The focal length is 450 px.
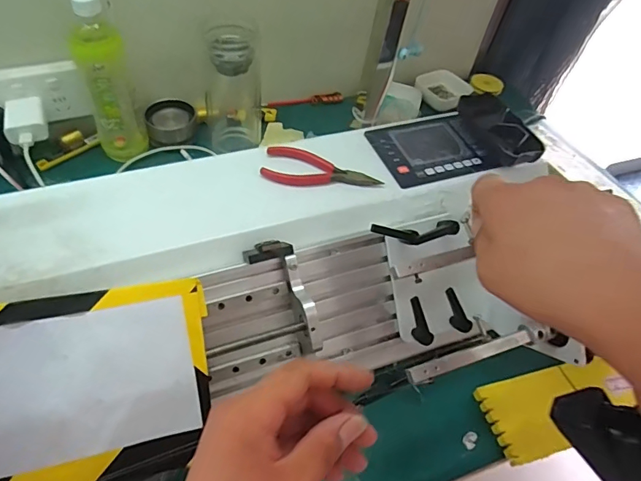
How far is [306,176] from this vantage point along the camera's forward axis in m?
0.465

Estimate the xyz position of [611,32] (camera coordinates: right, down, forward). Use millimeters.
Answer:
(1173, -844, 1899)

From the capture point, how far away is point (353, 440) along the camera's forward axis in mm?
293

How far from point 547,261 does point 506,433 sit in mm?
262

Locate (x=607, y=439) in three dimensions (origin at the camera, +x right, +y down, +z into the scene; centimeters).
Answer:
(16.7, 11.6, 27.4)

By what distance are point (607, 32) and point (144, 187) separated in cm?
214.3

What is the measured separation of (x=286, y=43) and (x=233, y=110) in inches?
5.51

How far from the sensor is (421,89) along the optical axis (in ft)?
2.717

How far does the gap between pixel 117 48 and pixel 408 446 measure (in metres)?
0.557

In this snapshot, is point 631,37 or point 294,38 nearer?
point 294,38

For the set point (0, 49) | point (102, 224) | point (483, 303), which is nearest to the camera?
point (102, 224)

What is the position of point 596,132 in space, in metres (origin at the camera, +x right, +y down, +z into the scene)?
(1.234, -0.486, 2.101)

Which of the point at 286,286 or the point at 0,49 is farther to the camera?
the point at 0,49

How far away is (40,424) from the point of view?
0.320 m

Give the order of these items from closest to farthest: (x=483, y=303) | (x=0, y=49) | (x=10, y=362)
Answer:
(x=10, y=362), (x=483, y=303), (x=0, y=49)

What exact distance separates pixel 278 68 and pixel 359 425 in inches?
24.20

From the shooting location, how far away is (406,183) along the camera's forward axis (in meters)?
0.477

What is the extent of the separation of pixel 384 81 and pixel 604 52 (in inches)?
73.05

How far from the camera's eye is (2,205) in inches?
15.59

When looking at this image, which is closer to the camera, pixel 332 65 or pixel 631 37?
pixel 332 65

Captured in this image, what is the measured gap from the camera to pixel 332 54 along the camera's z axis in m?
0.748

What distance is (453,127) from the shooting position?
1.791 feet

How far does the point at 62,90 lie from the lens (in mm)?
585
